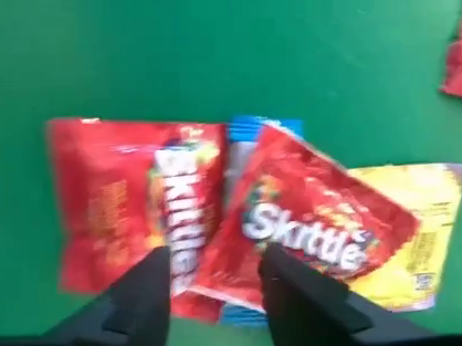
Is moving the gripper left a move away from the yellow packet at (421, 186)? yes
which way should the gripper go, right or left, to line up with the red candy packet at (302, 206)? right
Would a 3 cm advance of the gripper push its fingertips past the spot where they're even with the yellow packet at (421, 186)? no
